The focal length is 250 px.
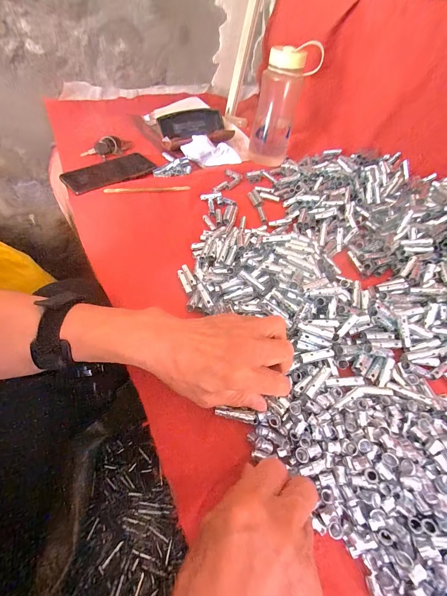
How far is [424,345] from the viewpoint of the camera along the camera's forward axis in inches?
12.14

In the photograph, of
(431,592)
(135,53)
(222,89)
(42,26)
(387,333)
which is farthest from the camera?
(222,89)

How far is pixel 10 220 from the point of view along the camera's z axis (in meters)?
0.668

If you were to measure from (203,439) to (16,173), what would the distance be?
73.2cm

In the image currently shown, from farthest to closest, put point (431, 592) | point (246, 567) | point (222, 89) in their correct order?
1. point (222, 89)
2. point (431, 592)
3. point (246, 567)

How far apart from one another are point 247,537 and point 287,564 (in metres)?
0.024

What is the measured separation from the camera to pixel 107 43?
549mm

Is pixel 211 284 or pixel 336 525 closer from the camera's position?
pixel 336 525

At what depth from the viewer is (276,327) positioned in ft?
0.797

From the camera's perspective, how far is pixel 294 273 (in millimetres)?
320

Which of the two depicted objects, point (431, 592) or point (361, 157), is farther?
point (361, 157)

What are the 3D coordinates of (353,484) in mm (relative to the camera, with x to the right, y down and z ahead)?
(110, 158, 213)

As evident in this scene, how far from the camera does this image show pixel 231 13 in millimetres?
625

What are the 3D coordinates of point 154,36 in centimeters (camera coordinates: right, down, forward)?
(-15.8, -59.5, 57.1)

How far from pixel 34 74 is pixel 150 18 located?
0.904 feet

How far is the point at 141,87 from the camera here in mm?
623

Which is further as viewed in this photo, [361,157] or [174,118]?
[174,118]

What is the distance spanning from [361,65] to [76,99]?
2.043 ft

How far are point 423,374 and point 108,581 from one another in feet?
1.800

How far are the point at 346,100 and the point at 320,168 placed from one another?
19.3 centimetres

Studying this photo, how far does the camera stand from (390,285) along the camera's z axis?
361 millimetres

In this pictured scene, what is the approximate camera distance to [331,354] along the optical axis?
278 millimetres

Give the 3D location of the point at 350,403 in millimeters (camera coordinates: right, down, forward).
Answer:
(129, 108, 256)
